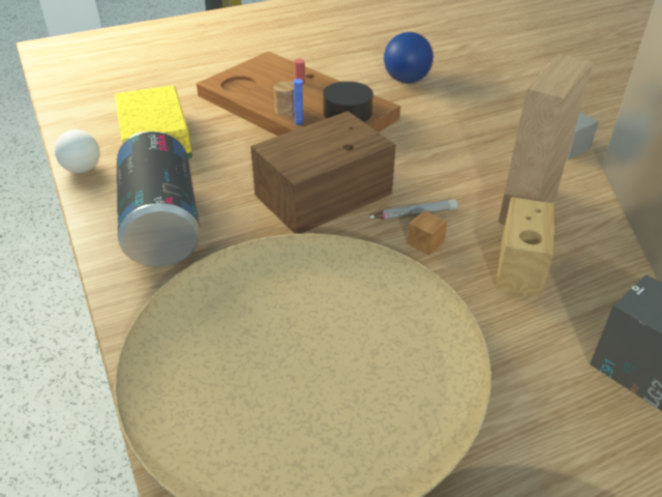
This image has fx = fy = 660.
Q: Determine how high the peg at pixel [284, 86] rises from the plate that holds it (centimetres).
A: 3.0 centimetres
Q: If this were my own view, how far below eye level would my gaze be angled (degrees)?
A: 41 degrees
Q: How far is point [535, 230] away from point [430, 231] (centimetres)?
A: 8.6 centimetres
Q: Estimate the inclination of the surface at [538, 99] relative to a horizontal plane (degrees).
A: 90 degrees
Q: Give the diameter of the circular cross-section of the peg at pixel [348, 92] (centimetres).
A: 5.4 centimetres
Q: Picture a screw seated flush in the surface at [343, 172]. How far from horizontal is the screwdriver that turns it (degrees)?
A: 1 degree
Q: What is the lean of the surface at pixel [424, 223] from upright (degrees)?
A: 89 degrees
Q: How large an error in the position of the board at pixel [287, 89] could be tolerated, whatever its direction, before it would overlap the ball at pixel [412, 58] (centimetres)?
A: 5.1 centimetres
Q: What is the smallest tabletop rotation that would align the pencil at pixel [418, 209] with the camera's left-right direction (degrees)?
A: 14 degrees
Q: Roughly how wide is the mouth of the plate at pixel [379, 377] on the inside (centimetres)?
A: 25.7 centimetres
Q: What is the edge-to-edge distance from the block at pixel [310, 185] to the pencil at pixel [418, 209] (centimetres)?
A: 2.0 centimetres
